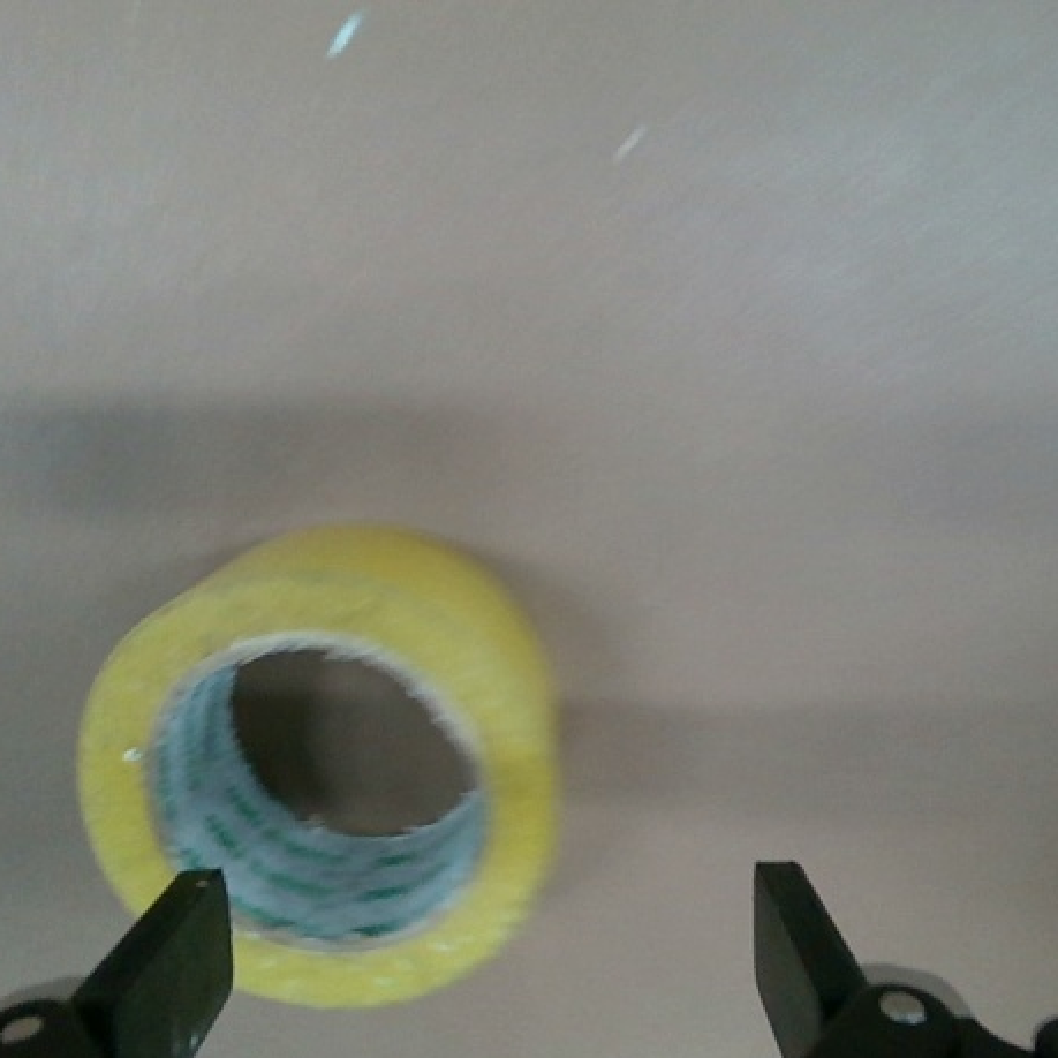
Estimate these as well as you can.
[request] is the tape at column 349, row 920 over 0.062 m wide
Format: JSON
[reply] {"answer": true}
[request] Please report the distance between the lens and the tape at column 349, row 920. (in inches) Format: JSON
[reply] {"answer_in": 8.6}
